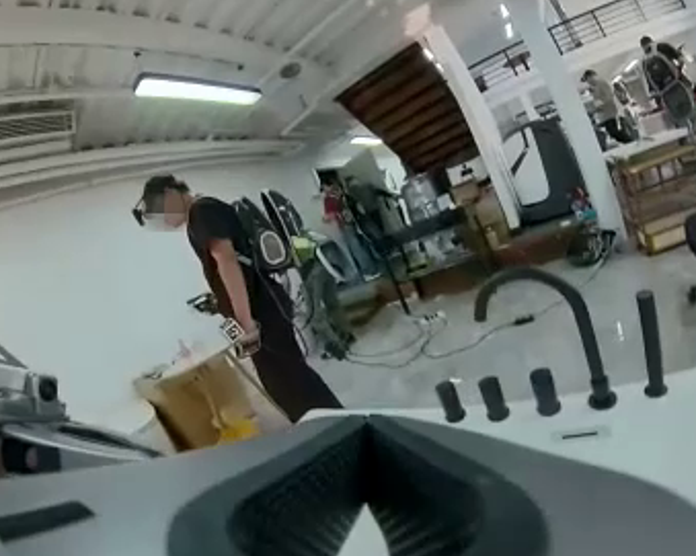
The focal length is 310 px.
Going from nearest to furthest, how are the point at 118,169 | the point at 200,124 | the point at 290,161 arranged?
the point at 118,169 → the point at 200,124 → the point at 290,161

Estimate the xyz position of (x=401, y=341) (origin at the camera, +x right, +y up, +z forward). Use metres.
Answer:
(0.431, -0.520, 2.474)

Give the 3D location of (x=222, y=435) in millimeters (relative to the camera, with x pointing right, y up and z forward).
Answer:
(-856, -1077, 1931)

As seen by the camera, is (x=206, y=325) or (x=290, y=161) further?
(x=290, y=161)

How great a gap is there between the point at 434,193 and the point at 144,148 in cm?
324.6

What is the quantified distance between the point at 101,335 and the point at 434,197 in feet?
12.658

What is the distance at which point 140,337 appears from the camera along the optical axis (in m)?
2.534

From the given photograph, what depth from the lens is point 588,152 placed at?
2.050m

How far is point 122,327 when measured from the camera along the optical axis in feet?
8.005

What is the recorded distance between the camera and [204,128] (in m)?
3.089

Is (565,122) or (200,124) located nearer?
(565,122)

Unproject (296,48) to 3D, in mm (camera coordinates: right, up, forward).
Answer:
(-429, 1832, 2119)

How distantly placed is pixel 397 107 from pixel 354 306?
2553mm

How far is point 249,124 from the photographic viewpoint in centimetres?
339.1

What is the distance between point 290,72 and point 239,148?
4.079 feet

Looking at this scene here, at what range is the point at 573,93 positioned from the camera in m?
1.951

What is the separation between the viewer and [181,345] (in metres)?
2.362

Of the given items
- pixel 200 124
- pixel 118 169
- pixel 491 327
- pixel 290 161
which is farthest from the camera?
pixel 290 161

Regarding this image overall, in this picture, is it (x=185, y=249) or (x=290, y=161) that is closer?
(x=185, y=249)

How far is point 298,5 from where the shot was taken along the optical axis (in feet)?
6.150

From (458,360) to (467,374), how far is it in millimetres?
188

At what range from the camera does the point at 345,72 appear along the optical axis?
288.7cm

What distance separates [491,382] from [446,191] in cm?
358.2
